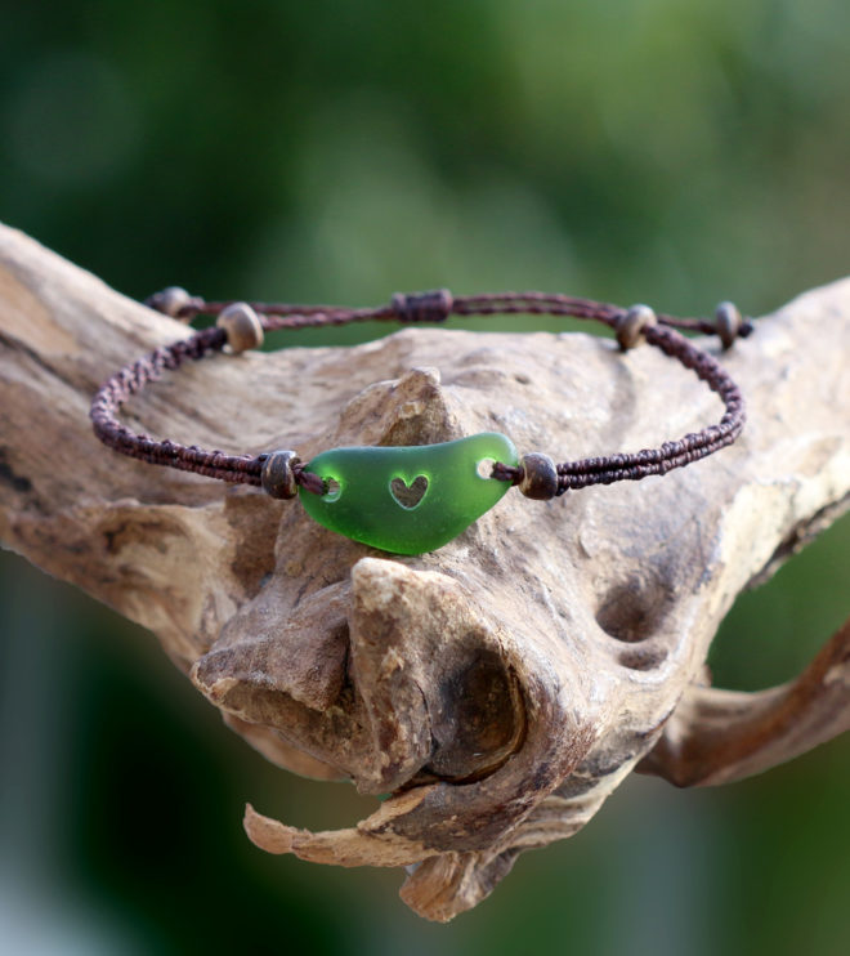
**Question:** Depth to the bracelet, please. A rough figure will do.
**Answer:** Somewhere near 17 cm.

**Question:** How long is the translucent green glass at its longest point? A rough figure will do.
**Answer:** Roughly 2 cm.

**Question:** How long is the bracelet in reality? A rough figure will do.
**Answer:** Probably 6 cm.

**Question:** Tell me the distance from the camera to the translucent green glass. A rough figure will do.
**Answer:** About 17 cm from the camera.

